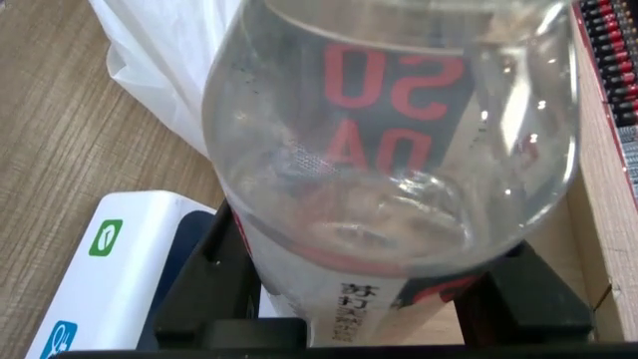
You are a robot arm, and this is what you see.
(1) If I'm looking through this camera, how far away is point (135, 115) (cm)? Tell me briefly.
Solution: About 18.6 cm from the camera.
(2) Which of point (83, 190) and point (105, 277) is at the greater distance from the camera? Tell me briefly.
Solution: Point (83, 190) is further away.
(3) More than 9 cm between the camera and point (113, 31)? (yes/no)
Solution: yes
